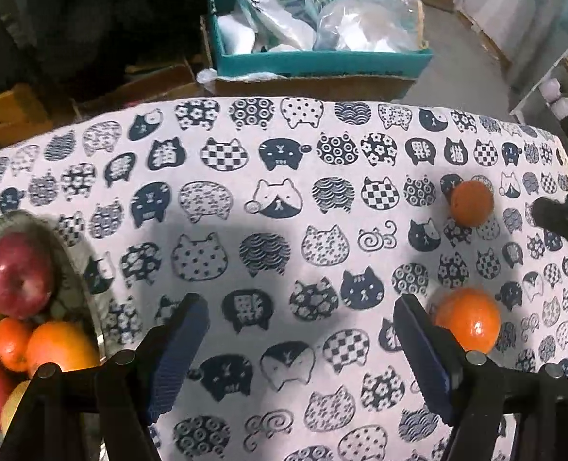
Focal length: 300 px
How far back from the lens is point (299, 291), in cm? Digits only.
23.1
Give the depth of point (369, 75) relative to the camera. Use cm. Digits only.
40.6
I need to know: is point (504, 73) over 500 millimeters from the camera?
yes
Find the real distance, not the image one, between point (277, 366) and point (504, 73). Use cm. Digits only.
166.5
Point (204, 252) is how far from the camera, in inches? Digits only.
8.5
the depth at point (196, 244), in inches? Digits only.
8.5
